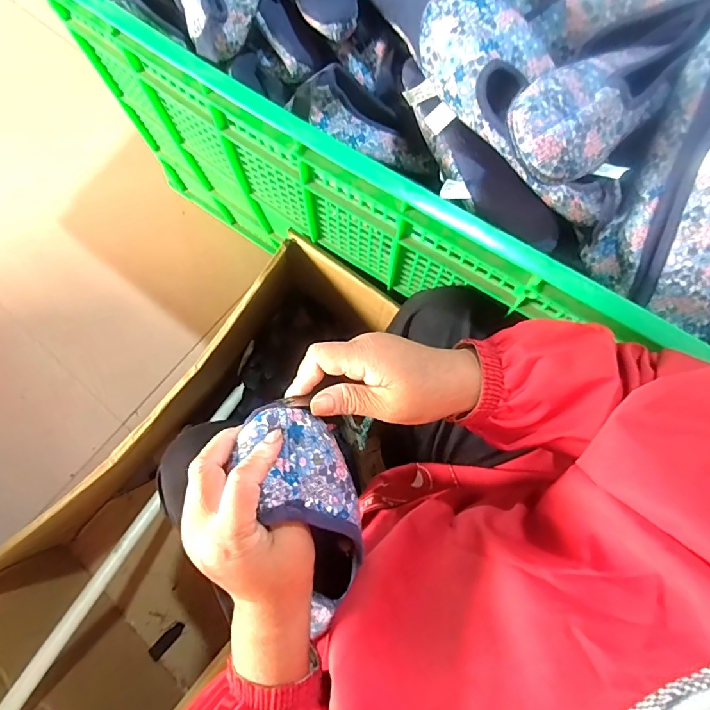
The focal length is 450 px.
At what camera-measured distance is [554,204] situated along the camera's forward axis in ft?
1.543

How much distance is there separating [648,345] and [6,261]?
4.188 feet

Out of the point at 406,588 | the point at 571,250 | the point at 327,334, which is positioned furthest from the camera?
the point at 327,334

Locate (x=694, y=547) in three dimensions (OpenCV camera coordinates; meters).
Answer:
(0.170, 0.097, 0.234)

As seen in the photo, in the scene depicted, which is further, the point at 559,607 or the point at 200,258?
the point at 200,258

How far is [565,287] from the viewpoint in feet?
1.404

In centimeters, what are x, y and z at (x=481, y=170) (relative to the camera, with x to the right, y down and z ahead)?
(13.0, -19.1, 46.6)

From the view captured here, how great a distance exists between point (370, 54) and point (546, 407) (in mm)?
481

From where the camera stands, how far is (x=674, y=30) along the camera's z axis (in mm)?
449

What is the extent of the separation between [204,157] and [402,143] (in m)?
0.375

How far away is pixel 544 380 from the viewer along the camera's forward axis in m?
0.319

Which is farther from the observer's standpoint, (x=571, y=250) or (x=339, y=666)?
(x=571, y=250)

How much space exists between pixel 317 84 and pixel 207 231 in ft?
2.130

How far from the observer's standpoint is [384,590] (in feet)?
1.121

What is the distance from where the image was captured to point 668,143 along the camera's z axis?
42.2cm

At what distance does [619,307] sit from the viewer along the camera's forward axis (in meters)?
0.418

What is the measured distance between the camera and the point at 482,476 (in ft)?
1.700

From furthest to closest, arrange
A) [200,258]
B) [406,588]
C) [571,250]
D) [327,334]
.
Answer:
[200,258] > [327,334] > [571,250] > [406,588]

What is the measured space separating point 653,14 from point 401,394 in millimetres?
468

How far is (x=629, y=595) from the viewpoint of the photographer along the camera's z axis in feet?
0.835

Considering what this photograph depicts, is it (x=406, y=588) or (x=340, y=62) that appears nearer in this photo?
(x=406, y=588)

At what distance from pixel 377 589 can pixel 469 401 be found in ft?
0.520

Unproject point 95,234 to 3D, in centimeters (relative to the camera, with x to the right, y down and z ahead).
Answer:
(-55.3, -25.8, 93.6)
